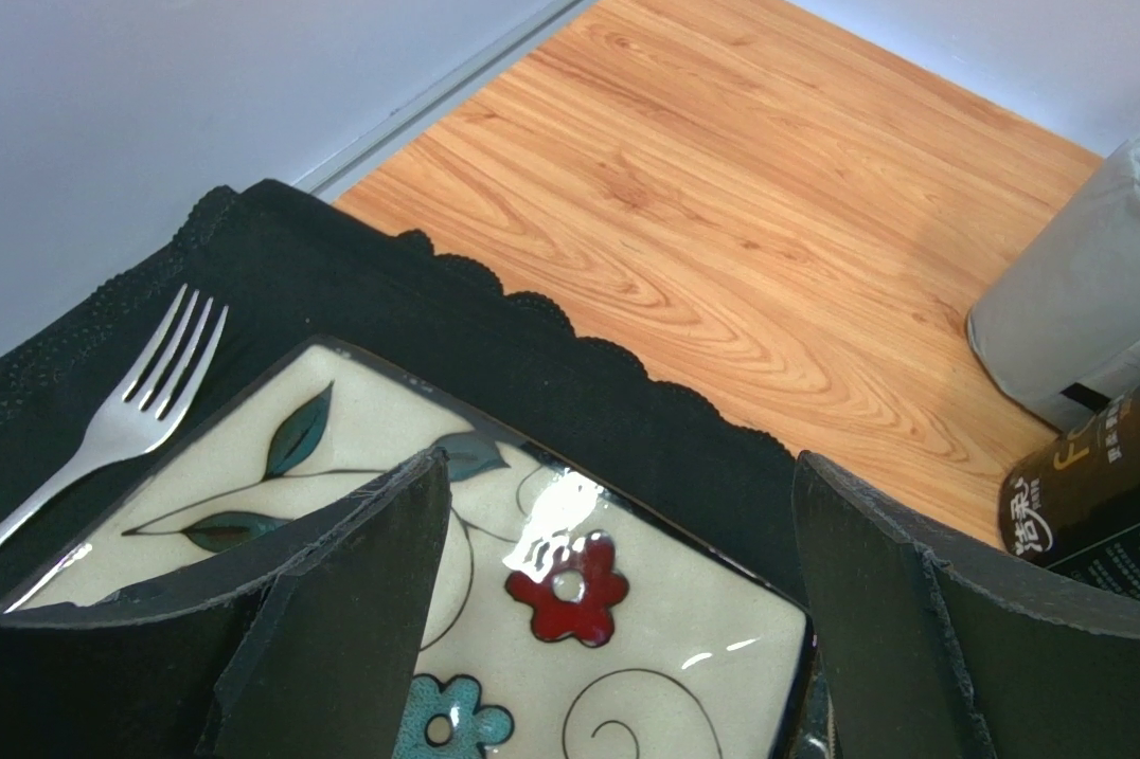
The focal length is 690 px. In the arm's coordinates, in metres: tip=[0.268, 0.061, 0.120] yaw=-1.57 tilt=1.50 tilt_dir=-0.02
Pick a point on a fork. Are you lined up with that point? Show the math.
Fork: at (136, 418)
Going straight down, the gripper lands at: (561, 606)
Gap right in the picture ≈ -0.153 m
Gap up in the picture ≈ 0.056 m
Picture right, in the arm's axes = (cos(yaw), sin(yaw)) = (cos(-1.57), sin(-1.57)) = (0.001, -1.000)
Picture up, in the arm's axes = (-sin(yaw), cos(yaw)) = (1.000, 0.001)
Move = gap right * picture right + gap up * picture up = -0.153 * (0.001, -1.000) + 0.056 * (1.000, 0.001) = (0.056, 0.153) m
Target = tip + move = (0.268, 0.061) + (0.056, 0.153) = (0.324, 0.214) m
Distance to move = sqrt(0.056^2 + 0.153^2) = 0.163 m
Lined up (within 0.02 m)? 0.163 >= 0.02, so no
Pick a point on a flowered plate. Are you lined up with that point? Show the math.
Flowered plate: at (611, 649)
Going straight down, the gripper lands at: (561, 606)
Gap right in the picture ≈ 0.017 m
Gap up in the picture ≈ -0.013 m
Picture right, in the arm's axes = (cos(yaw), sin(yaw)) = (cos(-1.57), sin(-1.57)) = (0.001, -1.000)
Picture up, in the arm's axes = (-sin(yaw), cos(yaw)) = (1.000, 0.001)
Move = gap right * picture right + gap up * picture up = 0.017 * (0.001, -1.000) + (-0.013) * (1.000, 0.001) = (-0.013, -0.017) m
Target = tip + move = (0.268, 0.061) + (-0.013, -0.017) = (0.255, 0.044) m
Distance to move = sqrt((-0.013)^2 + (-0.017)^2) = 0.021 m
Lined up (within 0.02 m)? 0.021 >= 0.02, so no
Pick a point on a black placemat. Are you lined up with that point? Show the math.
Black placemat: at (315, 275)
Going straight down, the gripper lands at: (561, 606)
Gap right in the picture ≈ -0.109 m
Gap up in the picture ≈ 0.125 m
Picture right, in the arm's axes = (cos(yaw), sin(yaw)) = (cos(-1.57), sin(-1.57)) = (0.001, -1.000)
Picture up, in the arm's axes = (-sin(yaw), cos(yaw)) = (1.000, 0.001)
Move = gap right * picture right + gap up * picture up = -0.109 * (0.001, -1.000) + 0.125 * (1.000, 0.001) = (0.125, 0.109) m
Target = tip + move = (0.268, 0.061) + (0.125, 0.109) = (0.393, 0.170) m
Distance to move = sqrt(0.125^2 + 0.109^2) = 0.166 m
Lined up (within 0.02 m)? 0.166 >= 0.02, so no
